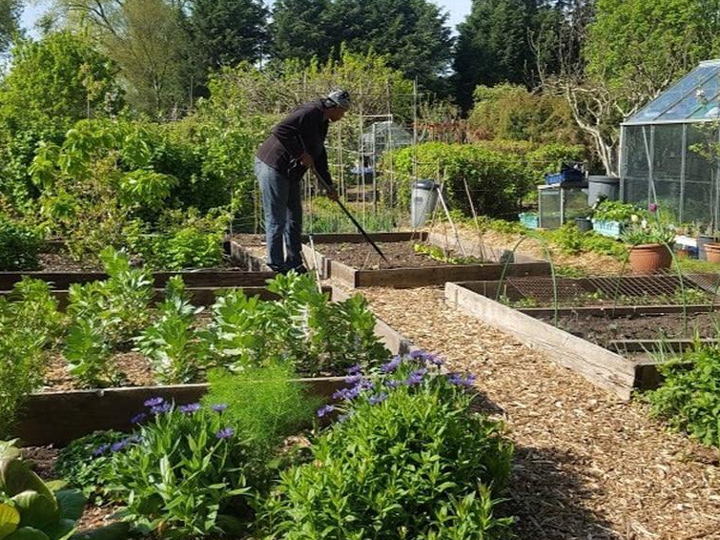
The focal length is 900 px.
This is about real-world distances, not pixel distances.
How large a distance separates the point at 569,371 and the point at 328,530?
10.2 ft

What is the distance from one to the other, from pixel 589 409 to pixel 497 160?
1173 centimetres

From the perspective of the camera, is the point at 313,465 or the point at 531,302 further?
the point at 531,302

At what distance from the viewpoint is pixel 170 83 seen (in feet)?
136

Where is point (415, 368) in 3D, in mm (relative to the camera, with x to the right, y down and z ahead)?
(239, 426, 3872)

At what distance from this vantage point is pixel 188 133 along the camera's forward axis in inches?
691

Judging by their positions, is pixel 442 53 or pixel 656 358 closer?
pixel 656 358

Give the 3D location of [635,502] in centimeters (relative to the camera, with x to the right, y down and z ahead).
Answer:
(117, 99, 377)

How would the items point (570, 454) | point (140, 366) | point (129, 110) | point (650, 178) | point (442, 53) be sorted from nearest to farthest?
1. point (570, 454)
2. point (140, 366)
3. point (650, 178)
4. point (129, 110)
5. point (442, 53)

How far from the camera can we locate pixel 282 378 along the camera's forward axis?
3.91 m

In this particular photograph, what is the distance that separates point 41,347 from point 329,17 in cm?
4002

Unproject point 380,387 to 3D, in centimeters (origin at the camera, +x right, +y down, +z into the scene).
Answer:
(8, 48, 363)

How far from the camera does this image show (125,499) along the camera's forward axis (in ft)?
10.9

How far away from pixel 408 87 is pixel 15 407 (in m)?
26.6

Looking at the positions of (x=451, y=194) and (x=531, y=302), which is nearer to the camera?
(x=531, y=302)

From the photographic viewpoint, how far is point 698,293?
25.2ft

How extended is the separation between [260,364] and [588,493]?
1.69 metres

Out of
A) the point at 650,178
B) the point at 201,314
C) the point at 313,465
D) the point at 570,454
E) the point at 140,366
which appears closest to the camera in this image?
the point at 313,465

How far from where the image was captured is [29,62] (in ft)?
75.1

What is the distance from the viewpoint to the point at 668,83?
20.6m

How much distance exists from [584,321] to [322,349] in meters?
2.70

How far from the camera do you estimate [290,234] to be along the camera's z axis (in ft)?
26.6

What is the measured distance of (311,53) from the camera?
41239 mm
